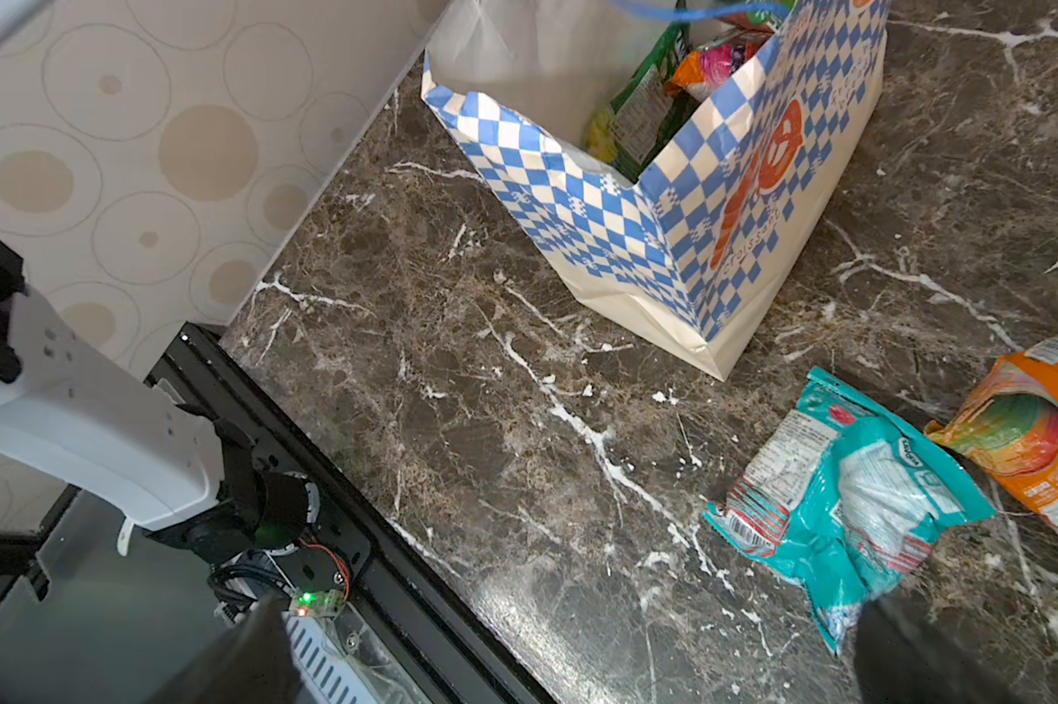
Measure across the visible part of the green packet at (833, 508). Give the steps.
Actual size ≈ 12.7 cm
Edges: (771, 568), (916, 430)
Size in pixels = √((916 - 771)² + (568 - 430)²) = 200 px
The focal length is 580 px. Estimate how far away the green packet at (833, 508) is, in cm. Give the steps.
Distance = focal length × actual size / size in pixels = 580 × 12.7 / 200 = 36.8 cm
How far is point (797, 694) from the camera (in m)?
0.377
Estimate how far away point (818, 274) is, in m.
0.470
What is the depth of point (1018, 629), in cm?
35.1
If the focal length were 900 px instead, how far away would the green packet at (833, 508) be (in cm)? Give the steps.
Distance = focal length × actual size / size in pixels = 900 × 12.7 / 200 = 57.1 cm
